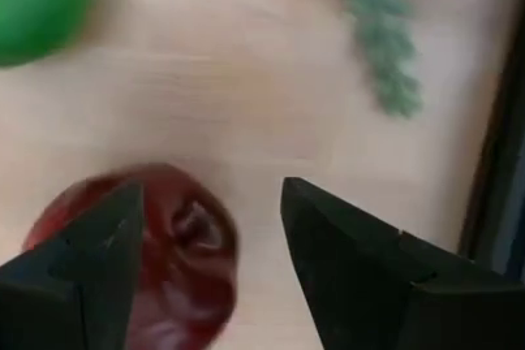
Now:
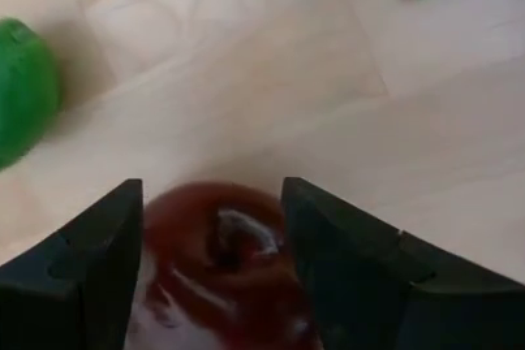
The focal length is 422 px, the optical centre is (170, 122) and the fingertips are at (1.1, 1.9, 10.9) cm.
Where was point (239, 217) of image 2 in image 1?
[203, 214]
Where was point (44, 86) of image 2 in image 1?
[72, 19]
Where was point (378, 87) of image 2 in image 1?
[324, 159]
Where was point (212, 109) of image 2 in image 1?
[197, 111]
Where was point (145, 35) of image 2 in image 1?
[175, 21]
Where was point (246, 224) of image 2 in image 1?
[206, 222]
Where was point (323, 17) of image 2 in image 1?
[318, 90]
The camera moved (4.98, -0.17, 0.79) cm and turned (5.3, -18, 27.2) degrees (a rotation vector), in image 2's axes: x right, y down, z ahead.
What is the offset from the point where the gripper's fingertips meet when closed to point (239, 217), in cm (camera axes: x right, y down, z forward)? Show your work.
In image 1: (203, 214)
Lens distortion: small
Without the rotation = (203, 214) rotated by (-5.3, 18, -27.2) degrees = (397, 203)
Shift in x = 397 - 239 = 158 px
Pixels from centre = 397 - 170 = 227 px
Depth = (focal length · move right - pixels from centre · move ahead) / shift = (422 · 4.98 - 227 · 0.79) / 158 = (2101.56 - 179.33) / 158 = 1922.23 / 158 = 12.2 cm
Right of the camera = (x - centre x) · depth / focal length = (239 - 170) · 12.2 / 422 = 2.0 cm
Down from the camera = (y - centre y) · depth / focal length = (217 - 122) · 12.2 / 422 = 2.7 cm
Offset = (right, down, depth) - fingertips = (2.0, 2.7, 12.2) - (1.1, 1.9, 10.9) = (0.9, 0.8, 1.3) cm
Would closing now pinch that exact spot? maybe
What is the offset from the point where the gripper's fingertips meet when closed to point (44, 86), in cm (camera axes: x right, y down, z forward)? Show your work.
In image 1: (72, 19)
Lens distortion: small
Without the rotation = (72, 19) rotated by (-5.3, 18, -27.2) degrees = (177, 84)
Shift in x = 177 - 44 = 133 px
Pixels from centre = 177 - 170 = 7 px
Depth = (focal length · move right - pixels from centre · move ahead) / shift = (422 · 4.98 - 7 · 0.79) / 133 = (2101.56 - 5.53) / 133 = 2096.03 / 133 = 15.8 cm
Right of the camera = (x - centre x) · depth / focal length = (44 - 170) · 15.8 / 422 = -4.7 cm
Down from the camera = (y - centre y) · depth / focal length = (86 - 122) · 15.8 / 422 = -1.3 cm
Offset = (right, down, depth) - fingertips = (-4.7, -1.3, 15.8) - (1.1, 1.9, 10.9) = (-5.8, -3.2, 4.9) cm
Would closing now pinch that exact spot? no
